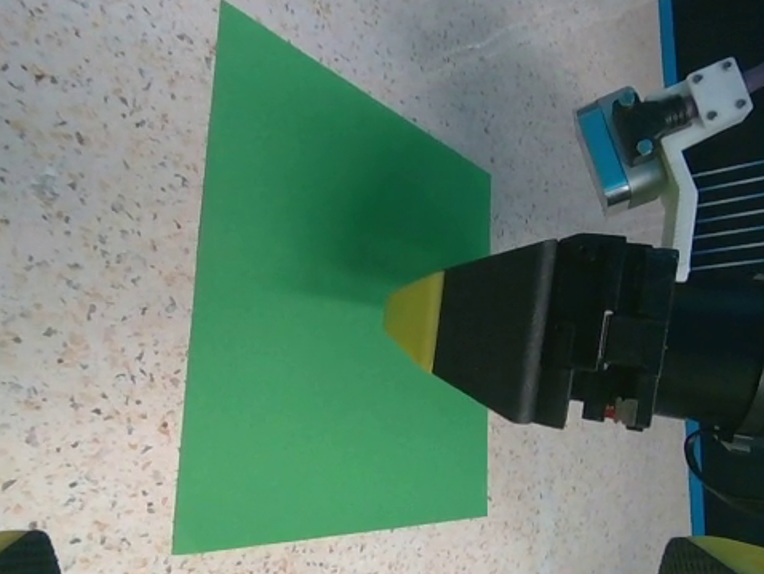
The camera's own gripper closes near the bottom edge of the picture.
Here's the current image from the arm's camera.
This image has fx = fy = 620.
Input: left/right distance from the fingertips to the green paper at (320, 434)
Output: 1.4 centimetres to the left.
Input: Would the green paper remain out ahead of the end effector after it moves 17 centimetres forward?
[A] No [B] Yes
Output: A
